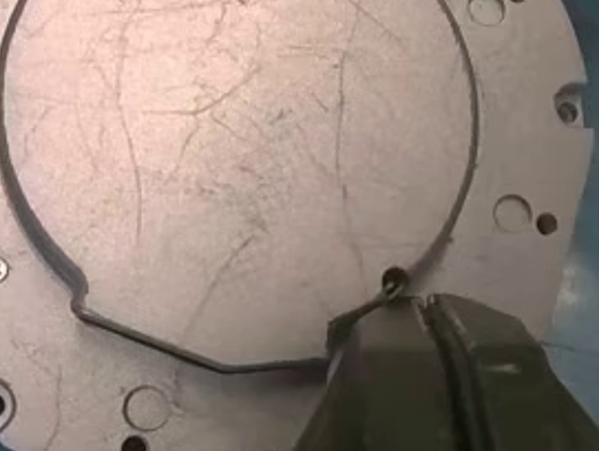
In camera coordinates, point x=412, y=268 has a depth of 10.4 cm.
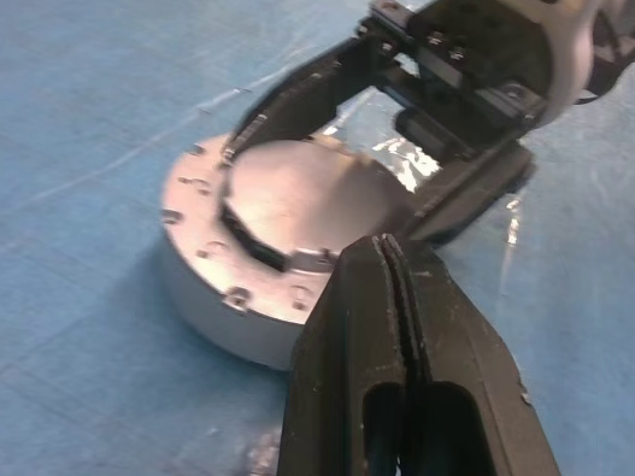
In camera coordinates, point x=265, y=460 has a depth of 13.5 cm.
